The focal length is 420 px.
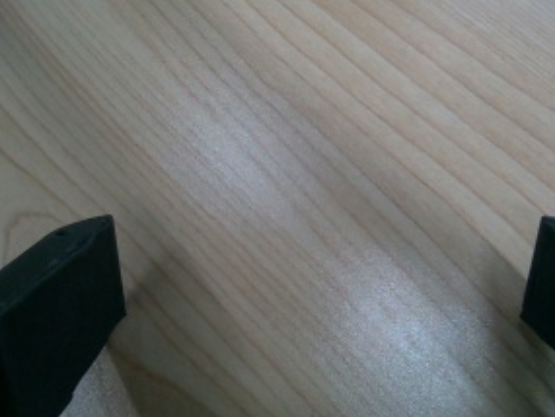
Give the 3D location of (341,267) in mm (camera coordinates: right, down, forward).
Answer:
(15, 14, 102)

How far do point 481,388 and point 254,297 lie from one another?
53 mm

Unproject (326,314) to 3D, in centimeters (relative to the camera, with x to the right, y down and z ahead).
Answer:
(1.1, 2.4, 9.7)

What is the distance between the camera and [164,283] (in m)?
0.101

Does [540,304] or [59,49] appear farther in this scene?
[59,49]

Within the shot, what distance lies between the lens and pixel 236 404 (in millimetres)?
89

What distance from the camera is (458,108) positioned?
122mm

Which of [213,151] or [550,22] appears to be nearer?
[213,151]

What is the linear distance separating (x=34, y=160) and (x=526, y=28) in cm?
15.7

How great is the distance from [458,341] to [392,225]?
0.101 feet

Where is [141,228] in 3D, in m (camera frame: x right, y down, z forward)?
(-0.034, 0.005, 0.107)

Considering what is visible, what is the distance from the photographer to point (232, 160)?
0.115 meters

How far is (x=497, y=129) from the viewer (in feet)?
0.390

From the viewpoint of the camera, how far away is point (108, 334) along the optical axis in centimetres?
9.1

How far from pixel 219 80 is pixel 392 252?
72 mm

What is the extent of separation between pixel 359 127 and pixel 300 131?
1.7 centimetres

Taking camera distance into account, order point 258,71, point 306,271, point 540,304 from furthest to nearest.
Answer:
point 258,71 > point 306,271 > point 540,304

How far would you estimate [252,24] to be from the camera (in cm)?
13.9

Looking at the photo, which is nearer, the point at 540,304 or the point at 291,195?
the point at 540,304

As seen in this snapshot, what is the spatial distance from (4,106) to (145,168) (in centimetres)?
5.0

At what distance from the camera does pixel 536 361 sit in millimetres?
91

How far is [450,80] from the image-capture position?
0.418 ft

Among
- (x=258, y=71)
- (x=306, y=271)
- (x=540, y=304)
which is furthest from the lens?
(x=258, y=71)
